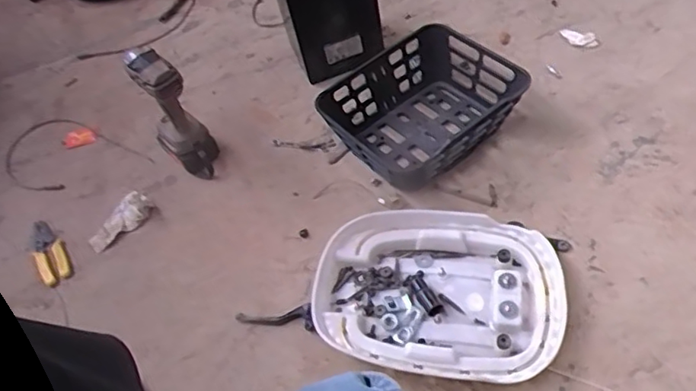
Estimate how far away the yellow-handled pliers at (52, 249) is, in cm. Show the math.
Edges: (37, 221), (58, 283)
Actual size across the line of sight: about 11.4 cm
Size in pixels = sqrt((58 - 37)^2 + (283 - 221)^2) = 65 px
Focal length: about 580 px
Depth = focal length * actual size / size in pixels = 580 * 11.4 / 65 = 101.7 cm
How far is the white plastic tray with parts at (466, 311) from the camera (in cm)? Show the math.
Edges: (314, 277), (568, 314)
Actual size across the line of sight: about 38.4 cm
Size in pixels = sqrt((568 - 314)^2 + (314 - 277)^2) = 257 px
Depth = focal length * actual size / size in pixels = 580 * 38.4 / 257 = 86.7 cm
